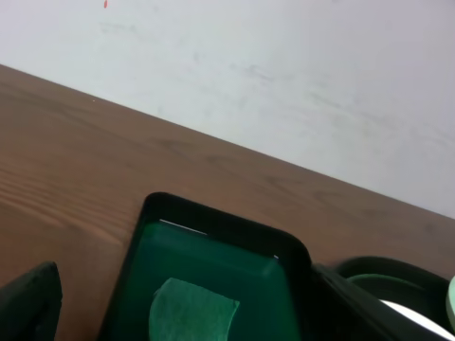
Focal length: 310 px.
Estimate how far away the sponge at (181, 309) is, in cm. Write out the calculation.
Real span ≈ 7.4 cm
Endpoints: (150, 309), (237, 309)
Span in pixels = 237 − 150 = 87 px
Distance from the camera = focal length × real span ÷ span in pixels = 310 × 7.4 ÷ 87 = 26.4 cm
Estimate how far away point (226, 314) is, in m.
0.252
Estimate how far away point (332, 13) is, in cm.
50.5
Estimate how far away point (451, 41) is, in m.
0.514
